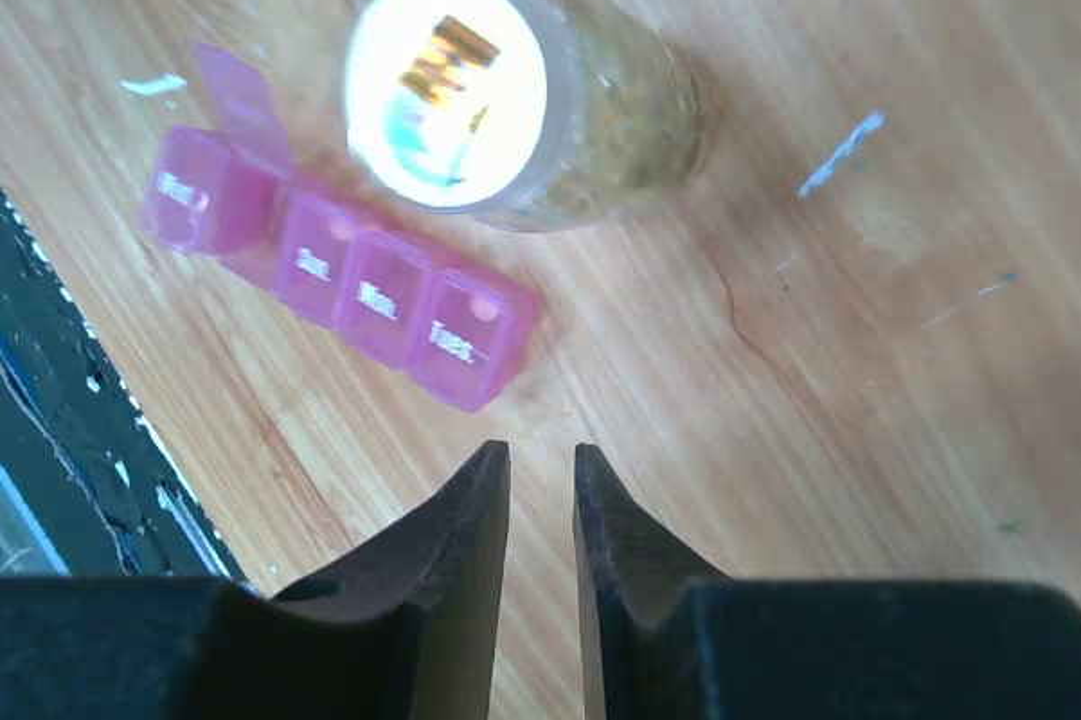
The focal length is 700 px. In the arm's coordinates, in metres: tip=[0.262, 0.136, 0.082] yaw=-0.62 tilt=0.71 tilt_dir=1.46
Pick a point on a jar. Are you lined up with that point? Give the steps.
Jar: at (517, 105)
Where the gripper would land if it went straight down: (642, 377)
Error right in the image ≈ 0.006 m (as if seen from straight overhead; perspective puts the point's pixel left of the landing spot)
Error up in the image ≈ 0.068 m
Image right, in the arm's axes = (cos(yaw), sin(yaw)) = (cos(-0.62), sin(-0.62)) = (0.814, -0.581)
Image up, in the arm's axes = (-sin(yaw), cos(yaw)) = (0.581, 0.814)
Move = error right × image right + error up × image up = 0.006 × (0.814, -0.581) + 0.068 × (0.581, 0.814) = (0.044, 0.052) m
Goal = tip + move = (0.262, 0.136) + (0.044, 0.052) = (0.306, 0.188) m
Length of the move = √(0.044² + 0.052²) = 0.068 m
Lined up (within 0.02 m)? 0.068 ≥ 0.02, so no
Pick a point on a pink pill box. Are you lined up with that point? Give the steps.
Pink pill box: at (421, 310)
Where the gripper would land if it went straight down: (642, 377)
Error right in the image ≈ -0.063 m
Error up in the image ≈ 0.020 m
Image right, in the arm's axes = (cos(yaw), sin(yaw)) = (cos(-0.62), sin(-0.62)) = (0.814, -0.581)
Image up, in the arm's axes = (-sin(yaw), cos(yaw)) = (0.581, 0.814)
Move = error right × image right + error up × image up = -0.063 × (0.814, -0.581) + 0.020 × (0.581, 0.814) = (-0.040, 0.053) m
Goal = tip + move = (0.262, 0.136) + (-0.040, 0.053) = (0.222, 0.189) m
Length of the move = √((-0.040)² + 0.053²) = 0.066 m
Lined up (within 0.02 m)? 0.066 ≥ 0.02, so no
